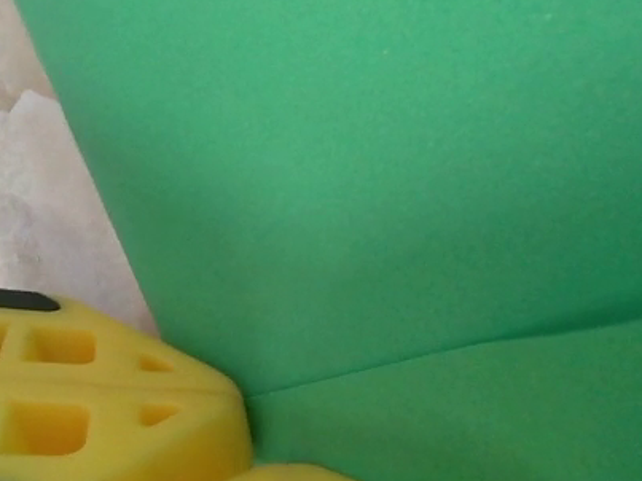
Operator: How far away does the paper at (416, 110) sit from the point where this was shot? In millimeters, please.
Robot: I'd estimate 65mm.
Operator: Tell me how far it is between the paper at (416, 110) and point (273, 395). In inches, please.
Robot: Looks like 1.8in.
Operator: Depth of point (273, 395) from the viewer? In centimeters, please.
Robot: Roughly 9.0cm.
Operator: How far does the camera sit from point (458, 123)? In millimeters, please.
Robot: Depth: 63mm.
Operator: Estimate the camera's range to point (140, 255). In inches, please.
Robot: It's roughly 4.2in from the lens.
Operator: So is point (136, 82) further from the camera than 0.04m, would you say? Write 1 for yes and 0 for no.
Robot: 1
